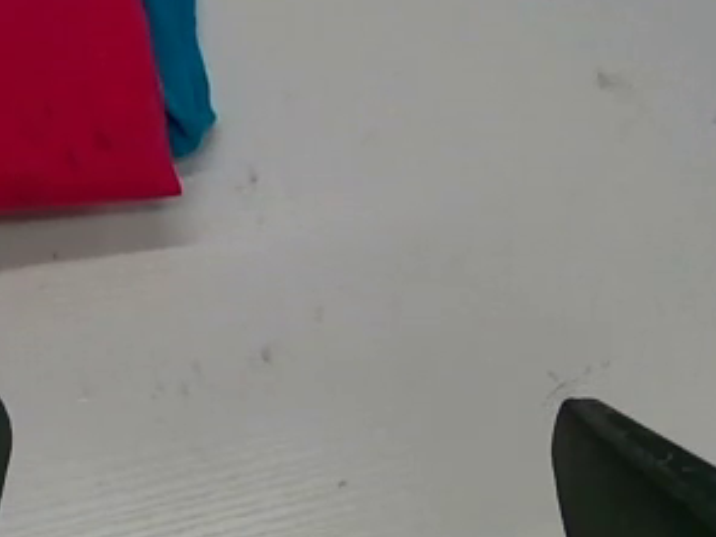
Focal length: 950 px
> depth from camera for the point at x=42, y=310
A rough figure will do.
The estimated depth of the point at x=42, y=310 from the camera is 39 cm.
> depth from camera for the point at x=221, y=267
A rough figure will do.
The estimated depth of the point at x=221, y=267 from the camera is 41 cm.
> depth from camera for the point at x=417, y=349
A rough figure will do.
The estimated depth of the point at x=417, y=349 from the camera is 41 cm.
